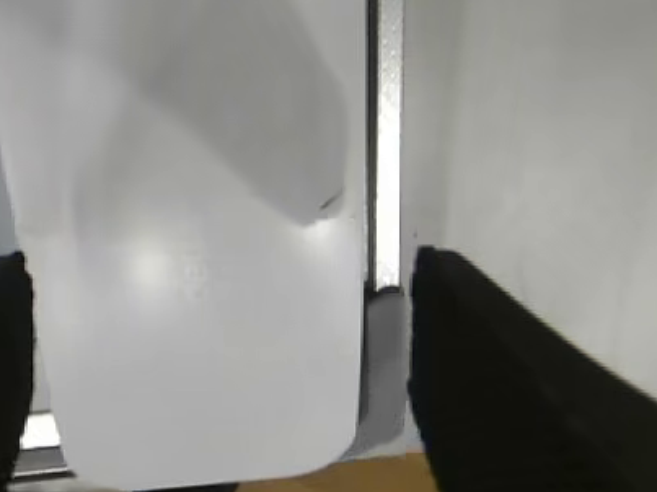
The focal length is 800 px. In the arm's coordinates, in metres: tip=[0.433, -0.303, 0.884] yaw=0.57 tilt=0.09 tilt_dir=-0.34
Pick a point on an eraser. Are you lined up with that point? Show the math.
Eraser: pixel (176, 150)
Going straight down, the gripper lands at: (210, 221)
Error right in the picture ≈ -0.006 m
Error up in the picture ≈ 0.013 m
Picture right, in the arm's axes = (cos(yaw), sin(yaw)) = (cos(0.57), sin(0.57)) = (0.842, 0.540)
Picture up, in the arm's axes = (-sin(yaw), cos(yaw)) = (-0.540, 0.842)
Move = error right * picture right + error up * picture up = -0.006 * (0.842, 0.540) + 0.013 * (-0.540, 0.842) = (-0.012, 0.008) m
Goal = tip + move = (0.433, -0.303) + (-0.012, 0.008) = (0.421, -0.295) m
Length of the move = sqrt((-0.012)^2 + 0.008^2) = 0.014 m
Lined up (within 0.02 m)? 0.014 < 0.02, so yes
